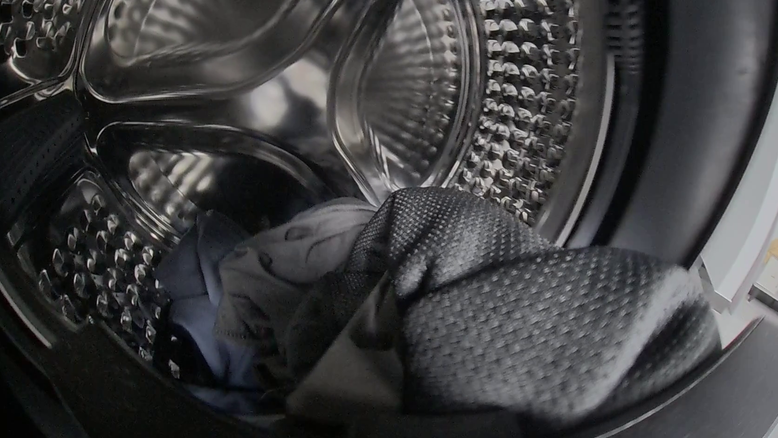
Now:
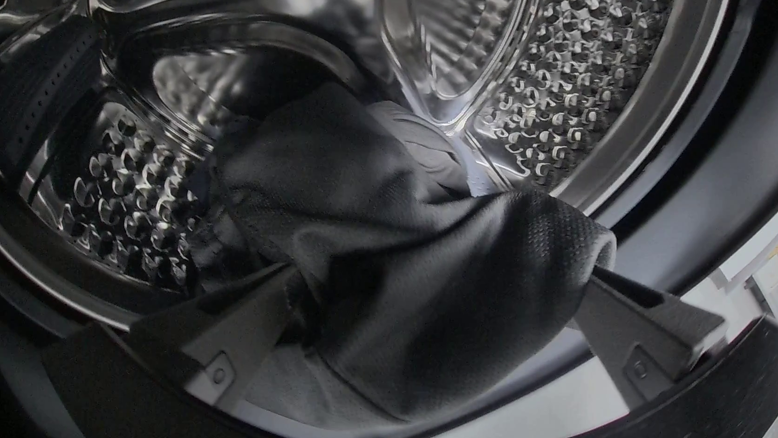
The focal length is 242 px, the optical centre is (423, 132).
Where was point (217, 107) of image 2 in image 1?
[184, 200]
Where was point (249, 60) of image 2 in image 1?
[217, 162]
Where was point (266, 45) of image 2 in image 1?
[233, 152]
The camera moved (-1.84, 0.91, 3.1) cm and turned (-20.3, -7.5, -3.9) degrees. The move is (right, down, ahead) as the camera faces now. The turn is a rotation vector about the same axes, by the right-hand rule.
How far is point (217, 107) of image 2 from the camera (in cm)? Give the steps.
Match in image 1: (184, 200)
Lens distortion: too large to triangulate
Depth ≈ 21.4 cm
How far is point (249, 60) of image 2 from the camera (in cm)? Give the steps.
Match in image 1: (217, 162)
Lens distortion: too large to triangulate
Depth ≈ 19.4 cm
